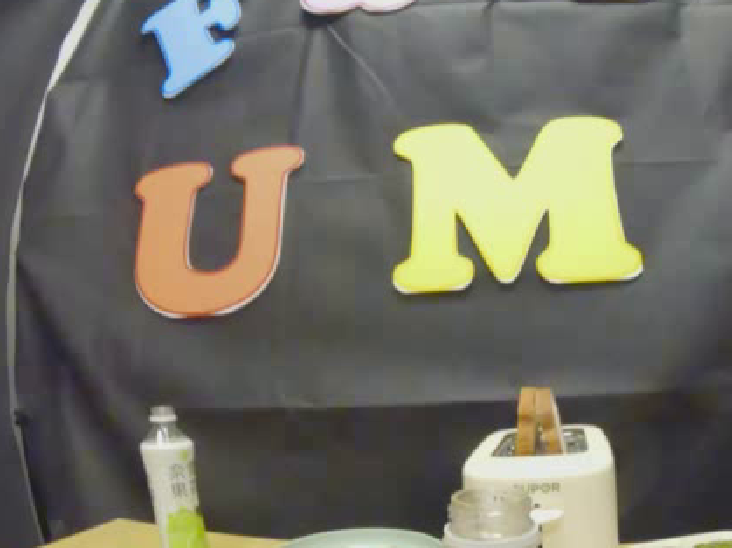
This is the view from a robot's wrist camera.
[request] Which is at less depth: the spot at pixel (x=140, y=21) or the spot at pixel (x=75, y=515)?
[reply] The spot at pixel (x=75, y=515).
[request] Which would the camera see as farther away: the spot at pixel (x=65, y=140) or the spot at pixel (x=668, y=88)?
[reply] The spot at pixel (x=65, y=140).
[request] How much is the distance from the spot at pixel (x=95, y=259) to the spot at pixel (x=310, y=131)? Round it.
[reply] Around 17 inches.
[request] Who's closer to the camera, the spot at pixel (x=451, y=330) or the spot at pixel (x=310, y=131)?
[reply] The spot at pixel (x=451, y=330).
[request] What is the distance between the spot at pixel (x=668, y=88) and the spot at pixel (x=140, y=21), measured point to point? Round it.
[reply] Around 42 inches.
